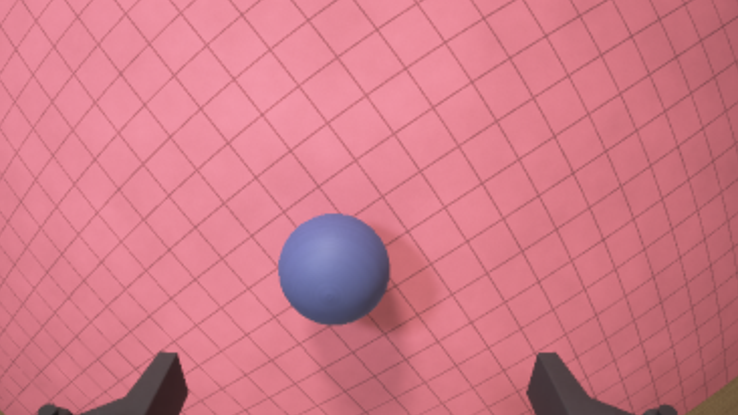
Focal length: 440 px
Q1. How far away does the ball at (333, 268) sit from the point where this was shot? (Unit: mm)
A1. 192 mm

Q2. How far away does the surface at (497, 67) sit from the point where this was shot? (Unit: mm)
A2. 216 mm

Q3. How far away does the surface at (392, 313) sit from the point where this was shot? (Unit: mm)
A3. 260 mm

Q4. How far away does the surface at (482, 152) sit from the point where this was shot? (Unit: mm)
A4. 230 mm

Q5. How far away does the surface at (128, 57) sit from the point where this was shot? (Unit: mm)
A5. 212 mm

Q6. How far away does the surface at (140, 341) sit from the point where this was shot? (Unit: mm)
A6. 270 mm

